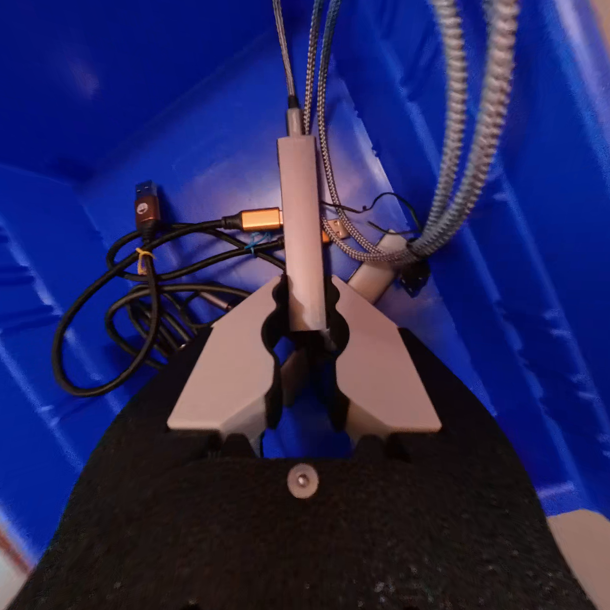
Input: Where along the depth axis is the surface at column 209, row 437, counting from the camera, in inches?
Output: The camera is 2.4 in from the surface at column 209, row 437.
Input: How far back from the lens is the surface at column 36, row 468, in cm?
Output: Approximately 10.9 cm.
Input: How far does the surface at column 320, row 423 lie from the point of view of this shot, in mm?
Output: It's 182 mm away.
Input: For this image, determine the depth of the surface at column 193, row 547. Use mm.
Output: Approximately 42 mm.
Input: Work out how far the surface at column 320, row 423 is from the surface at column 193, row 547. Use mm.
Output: Around 150 mm.
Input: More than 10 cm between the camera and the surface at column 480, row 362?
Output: yes
